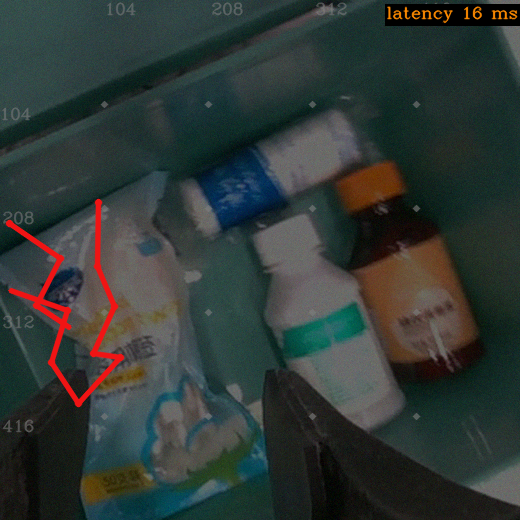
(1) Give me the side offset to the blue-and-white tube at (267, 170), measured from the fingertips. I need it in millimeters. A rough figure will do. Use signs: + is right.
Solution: 37
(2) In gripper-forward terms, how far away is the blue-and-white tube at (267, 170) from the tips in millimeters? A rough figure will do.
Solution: 146
